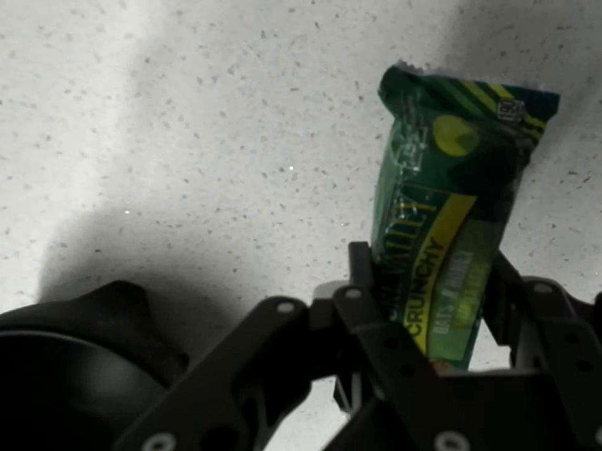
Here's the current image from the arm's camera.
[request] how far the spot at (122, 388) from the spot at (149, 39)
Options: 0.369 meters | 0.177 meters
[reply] 0.177 meters
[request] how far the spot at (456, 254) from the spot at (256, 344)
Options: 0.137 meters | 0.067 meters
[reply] 0.067 meters
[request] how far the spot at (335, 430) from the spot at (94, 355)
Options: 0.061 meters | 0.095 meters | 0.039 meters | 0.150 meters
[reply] 0.150 meters
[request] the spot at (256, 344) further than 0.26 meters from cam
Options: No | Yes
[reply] No
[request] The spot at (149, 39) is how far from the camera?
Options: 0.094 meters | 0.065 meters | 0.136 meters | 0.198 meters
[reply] 0.198 meters
